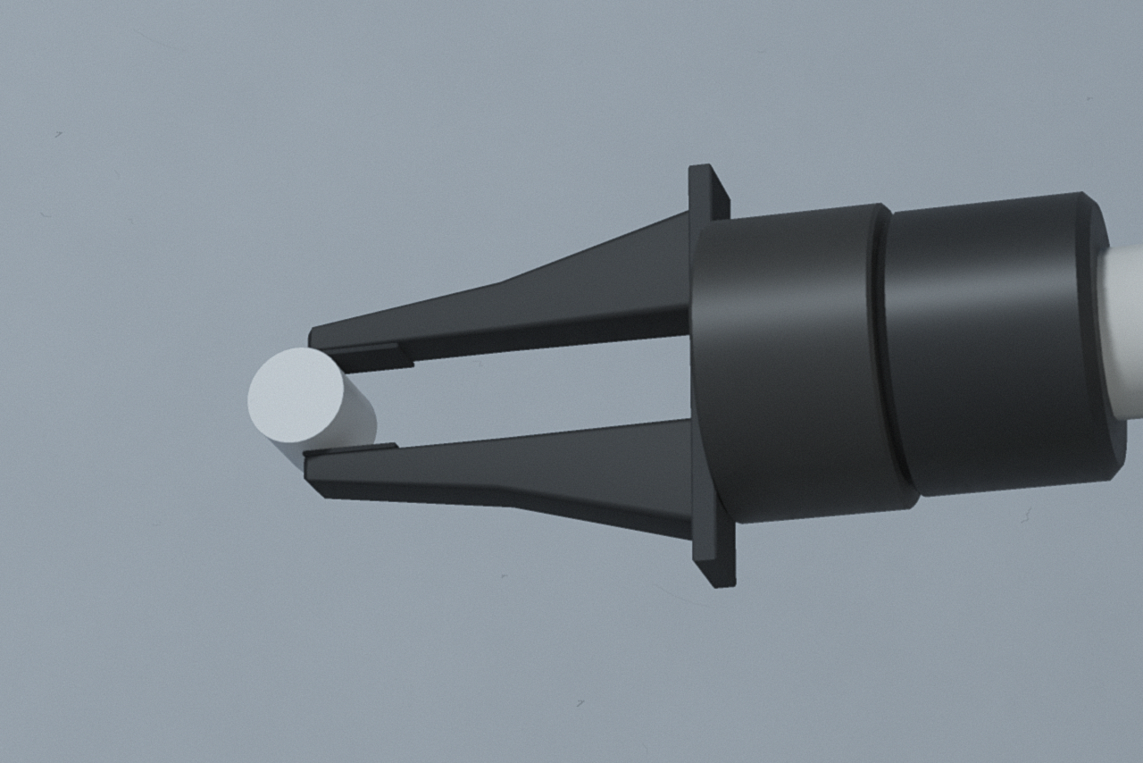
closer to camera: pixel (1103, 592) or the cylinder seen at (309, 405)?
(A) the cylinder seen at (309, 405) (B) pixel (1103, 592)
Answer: (A)
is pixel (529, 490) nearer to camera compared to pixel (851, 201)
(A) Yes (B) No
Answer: (A)
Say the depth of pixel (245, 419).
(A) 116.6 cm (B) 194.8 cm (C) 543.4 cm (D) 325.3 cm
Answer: (A)
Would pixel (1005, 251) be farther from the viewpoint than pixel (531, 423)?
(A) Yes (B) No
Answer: (B)
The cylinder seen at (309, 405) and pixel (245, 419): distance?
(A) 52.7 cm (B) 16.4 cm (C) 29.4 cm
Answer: (C)
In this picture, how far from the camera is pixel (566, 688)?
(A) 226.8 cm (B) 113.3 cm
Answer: (B)
